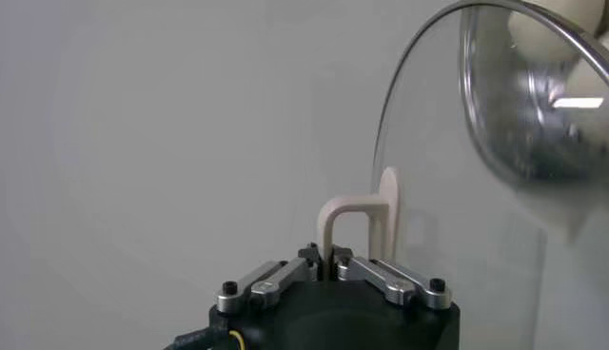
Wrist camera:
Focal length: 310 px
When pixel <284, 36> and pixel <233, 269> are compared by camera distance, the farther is pixel <233, 269>.
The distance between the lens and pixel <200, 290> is 0.653 m.
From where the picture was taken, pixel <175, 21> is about 0.544 m away.
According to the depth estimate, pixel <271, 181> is 0.585 m from the camera.
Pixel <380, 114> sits 0.538 m from the camera.
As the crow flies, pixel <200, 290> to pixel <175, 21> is 0.522 m.
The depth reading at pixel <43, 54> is 0.584 m.
